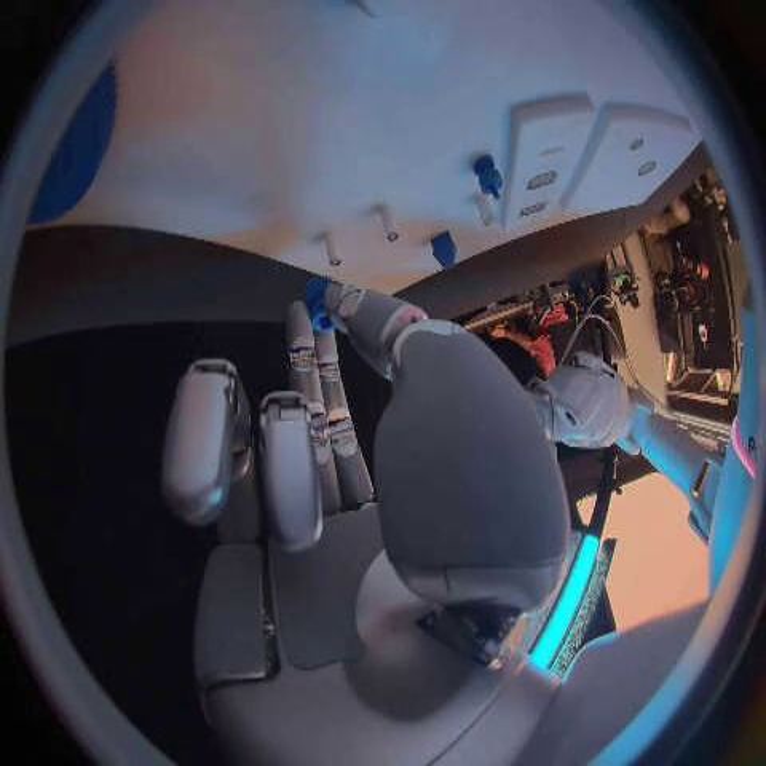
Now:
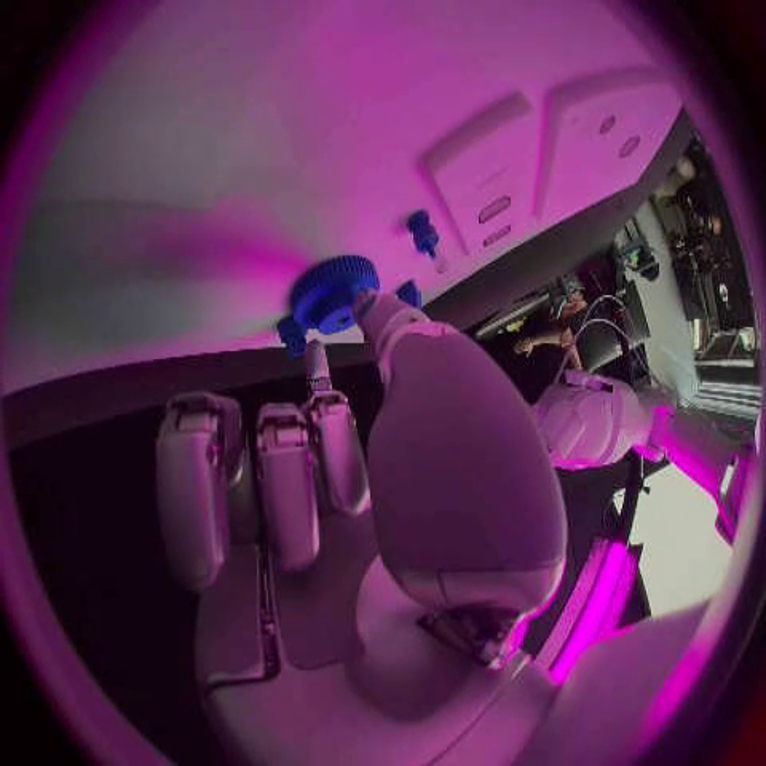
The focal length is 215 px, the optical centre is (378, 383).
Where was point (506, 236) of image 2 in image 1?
[539, 214]
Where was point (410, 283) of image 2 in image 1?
[447, 234]
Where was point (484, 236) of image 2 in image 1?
[523, 206]
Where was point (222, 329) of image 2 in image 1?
[260, 213]
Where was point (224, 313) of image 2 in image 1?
[274, 187]
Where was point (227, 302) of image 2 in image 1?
[286, 171]
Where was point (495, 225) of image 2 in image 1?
[536, 197]
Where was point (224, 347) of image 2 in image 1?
[249, 244]
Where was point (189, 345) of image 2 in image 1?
[212, 224]
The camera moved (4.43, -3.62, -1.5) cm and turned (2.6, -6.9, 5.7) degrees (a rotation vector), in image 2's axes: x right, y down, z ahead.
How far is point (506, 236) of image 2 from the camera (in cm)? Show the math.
Same point in image 1: (539, 214)
Lens distortion: too large to triangulate
Depth by eye ≈ 15.2 cm
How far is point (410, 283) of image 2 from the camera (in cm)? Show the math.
Same point in image 1: (447, 234)
Lens distortion: too large to triangulate
Depth by eye ≈ 18.3 cm
